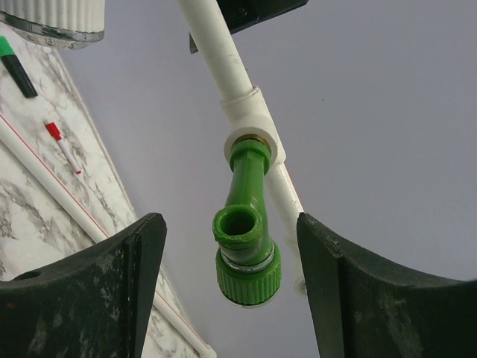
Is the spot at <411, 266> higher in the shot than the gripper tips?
No.
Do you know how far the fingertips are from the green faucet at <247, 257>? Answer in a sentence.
Measured at the fingertips, my distance to the green faucet at <247, 257> is 2.4 centimetres.
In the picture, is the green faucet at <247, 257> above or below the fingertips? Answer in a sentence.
In the picture, the green faucet at <247, 257> is below the fingertips.
